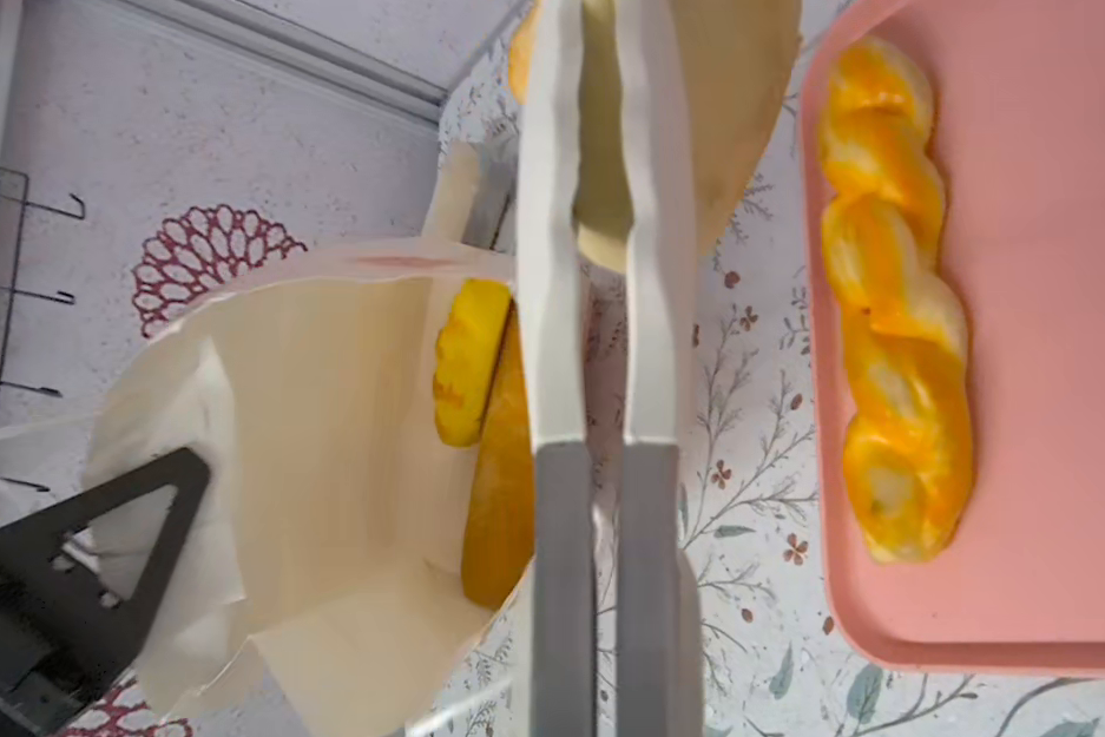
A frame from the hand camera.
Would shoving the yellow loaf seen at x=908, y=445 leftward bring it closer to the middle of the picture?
Yes.
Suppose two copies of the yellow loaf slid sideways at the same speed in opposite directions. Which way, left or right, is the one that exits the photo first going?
Right.
